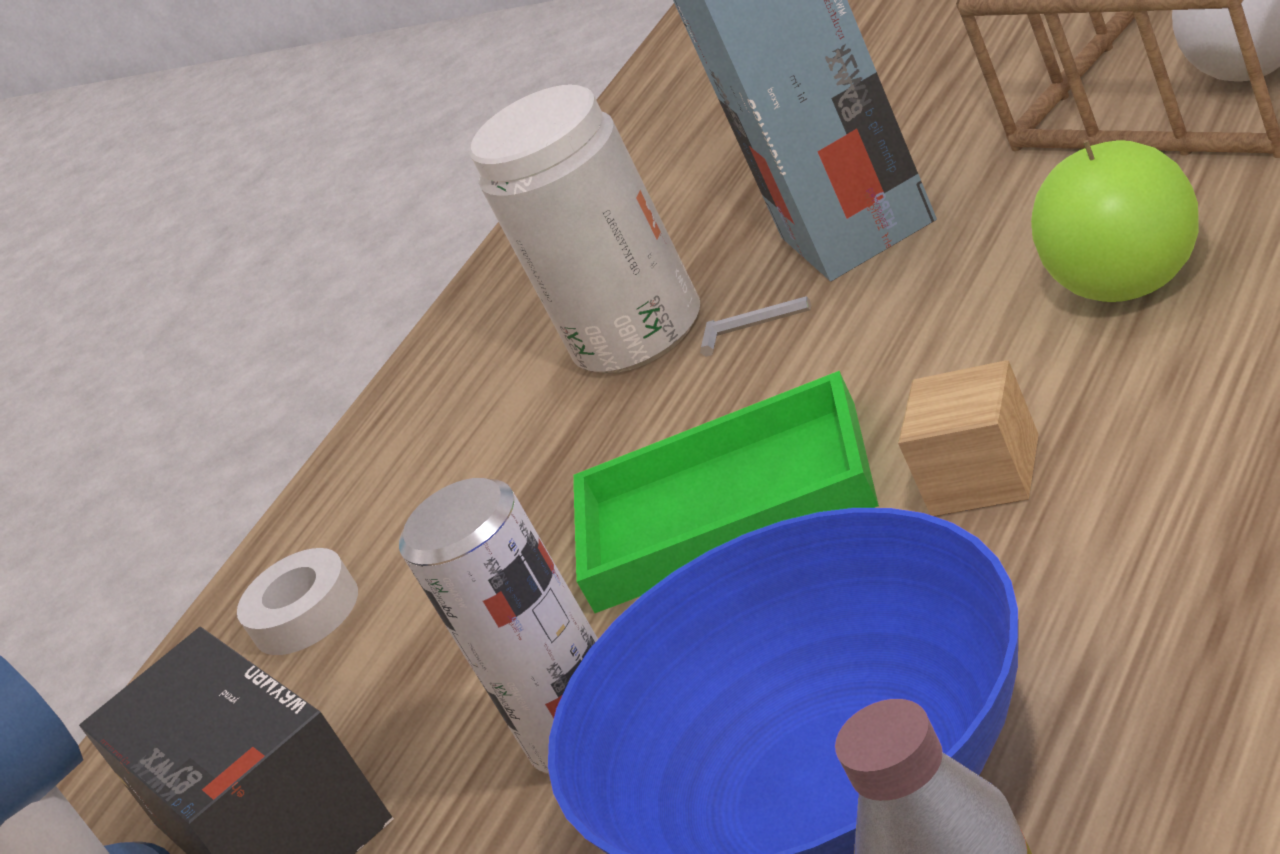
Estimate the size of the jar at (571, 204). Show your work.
Physical size ≈ 16.0 cm
Endpoints: (519, 99), (650, 361)
Apparent size = √((650 − 519)² + (361 − 99)²) = 293 px
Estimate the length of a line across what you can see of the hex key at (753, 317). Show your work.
Physical size ≈ 5.6 cm
Endpoints: (702, 341), (796, 299)
Apparent size = √((796 − 702)² + (341 − 299)²) = 103 px
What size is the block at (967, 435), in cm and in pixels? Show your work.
Physical size ≈ 6.3 cm
Endpoints: (954, 371), (982, 507)
Apparent size = √((982 − 954)² + (507 − 371)²) = 139 px
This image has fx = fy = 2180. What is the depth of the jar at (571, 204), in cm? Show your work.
Depth = focal length × physical size ÷ apparent size = 2180 × 16.0 ÷ 293 = 119.0 cm
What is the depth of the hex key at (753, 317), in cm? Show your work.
Depth = focal length × physical size ÷ apparent size = 2180 × 5.6 ÷ 103 = 118.5 cm
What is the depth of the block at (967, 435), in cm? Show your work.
Depth = focal length × physical size ÷ apparent size = 2180 × 6.3 ÷ 139 = 98.8 cm
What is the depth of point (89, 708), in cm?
283.5
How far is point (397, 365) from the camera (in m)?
1.334
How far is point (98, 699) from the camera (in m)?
2.843
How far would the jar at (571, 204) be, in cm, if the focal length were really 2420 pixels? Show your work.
Depth = focal length × physical size ÷ apparent size = 2420 × 16.0 ÷ 293 = 132.2 cm
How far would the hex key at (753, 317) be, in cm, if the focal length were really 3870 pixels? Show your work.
Depth = focal length × physical size ÷ apparent size = 3870 × 5.6 ÷ 103 = 210.4 cm
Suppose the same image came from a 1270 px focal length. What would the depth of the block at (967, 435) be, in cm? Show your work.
Depth = focal length × physical size ÷ apparent size = 1270 × 6.3 ÷ 139 = 57.6 cm
